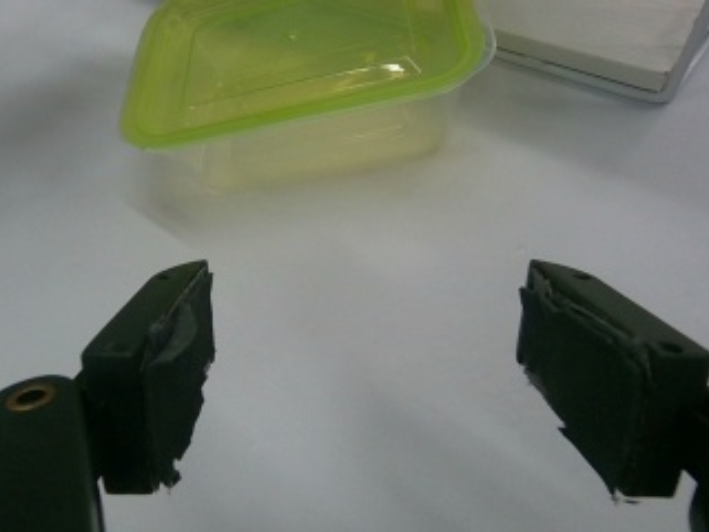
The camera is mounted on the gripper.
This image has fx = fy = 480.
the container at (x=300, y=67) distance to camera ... 24.4 centimeters
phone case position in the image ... Not in view
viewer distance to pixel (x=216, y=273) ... 21.5 centimeters
